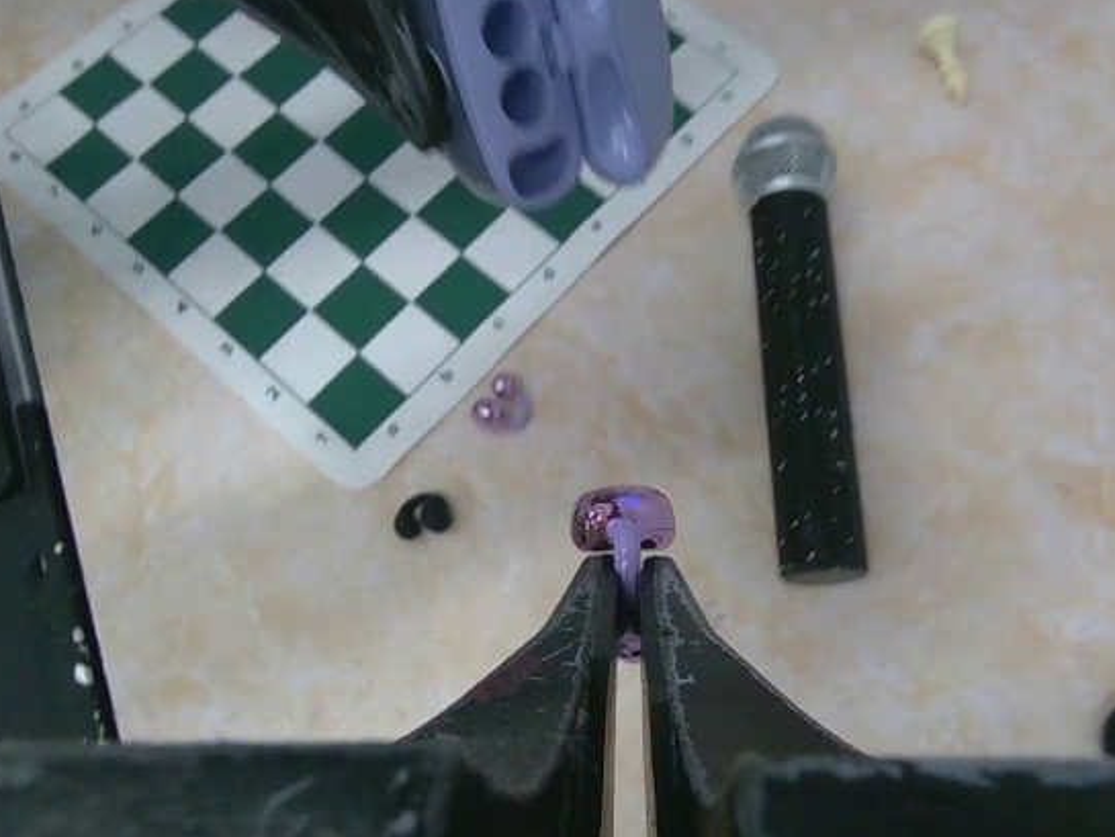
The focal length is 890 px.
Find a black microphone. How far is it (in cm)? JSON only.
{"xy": [786, 164], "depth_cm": 42.2}
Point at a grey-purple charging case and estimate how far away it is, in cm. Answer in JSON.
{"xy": [545, 29], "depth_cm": 19.1}
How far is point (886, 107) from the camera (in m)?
0.49
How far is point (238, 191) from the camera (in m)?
0.48
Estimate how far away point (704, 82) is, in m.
0.50
